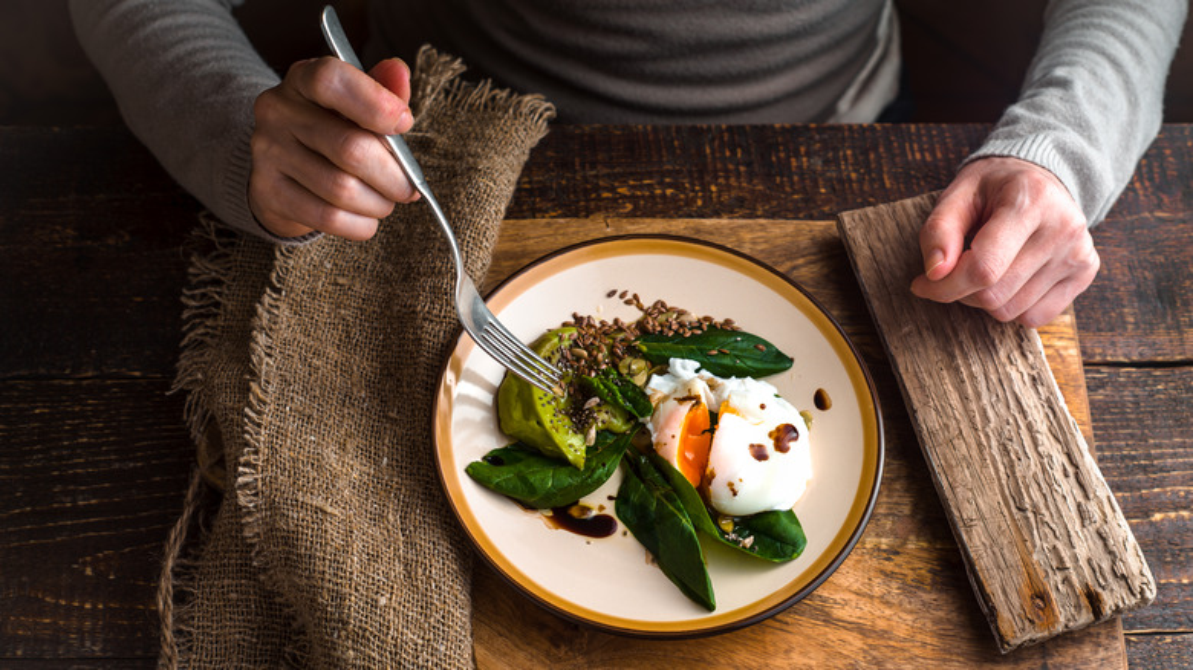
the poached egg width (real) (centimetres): 6.5
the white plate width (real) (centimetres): 23.2
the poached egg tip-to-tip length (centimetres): 9.7
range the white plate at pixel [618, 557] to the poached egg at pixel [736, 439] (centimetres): 8.5
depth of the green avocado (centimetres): 52.0
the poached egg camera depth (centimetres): 50.9
